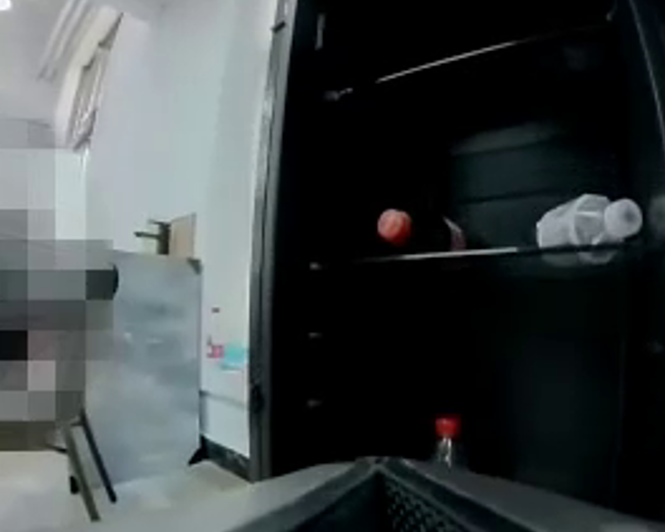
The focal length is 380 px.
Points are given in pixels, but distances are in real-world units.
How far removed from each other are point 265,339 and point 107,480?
113.1cm

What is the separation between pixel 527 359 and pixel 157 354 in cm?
129.3

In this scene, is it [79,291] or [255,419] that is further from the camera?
[255,419]

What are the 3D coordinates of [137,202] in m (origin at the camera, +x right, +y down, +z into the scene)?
(-1.162, -0.375, 2.164)

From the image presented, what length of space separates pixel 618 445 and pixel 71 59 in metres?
8.549

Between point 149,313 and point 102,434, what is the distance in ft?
1.510

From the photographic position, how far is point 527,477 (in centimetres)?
45.5

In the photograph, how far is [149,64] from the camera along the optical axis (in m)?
2.424

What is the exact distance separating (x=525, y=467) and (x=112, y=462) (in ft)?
4.416

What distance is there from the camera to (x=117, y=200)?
2461 mm

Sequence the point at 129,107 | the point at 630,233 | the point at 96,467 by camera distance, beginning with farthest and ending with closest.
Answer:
the point at 129,107 > the point at 96,467 > the point at 630,233

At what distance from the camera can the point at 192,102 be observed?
5.981 feet

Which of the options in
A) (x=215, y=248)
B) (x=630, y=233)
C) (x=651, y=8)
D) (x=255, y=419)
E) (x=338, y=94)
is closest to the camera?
(x=651, y=8)

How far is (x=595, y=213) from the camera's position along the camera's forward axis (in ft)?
0.992

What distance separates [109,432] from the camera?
119.1 cm

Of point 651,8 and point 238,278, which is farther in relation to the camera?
point 238,278

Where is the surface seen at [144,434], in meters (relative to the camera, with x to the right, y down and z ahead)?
(-0.707, 0.613, 1.284)

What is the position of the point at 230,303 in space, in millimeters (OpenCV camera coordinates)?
(-426, 155, 1569)

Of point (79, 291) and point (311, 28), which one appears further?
point (311, 28)

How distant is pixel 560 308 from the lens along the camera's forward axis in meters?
0.449

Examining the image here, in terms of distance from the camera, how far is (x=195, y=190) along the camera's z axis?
1.661 metres

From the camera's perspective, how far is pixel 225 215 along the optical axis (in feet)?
5.239

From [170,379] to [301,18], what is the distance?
1347mm
